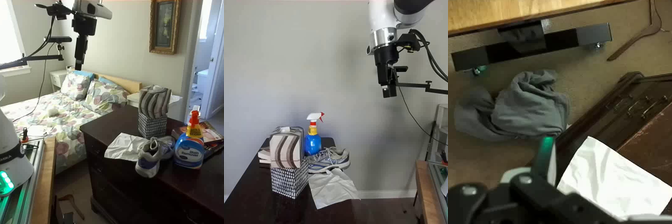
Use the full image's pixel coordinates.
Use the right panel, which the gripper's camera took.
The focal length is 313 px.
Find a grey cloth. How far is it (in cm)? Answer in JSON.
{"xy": [524, 108], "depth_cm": 121.0}
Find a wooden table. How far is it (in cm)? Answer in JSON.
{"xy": [520, 1], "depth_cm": 59.1}
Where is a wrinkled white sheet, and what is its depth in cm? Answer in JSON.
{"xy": [615, 178], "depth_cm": 58.8}
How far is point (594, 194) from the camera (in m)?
0.582
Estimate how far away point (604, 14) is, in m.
1.330
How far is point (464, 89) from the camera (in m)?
1.317
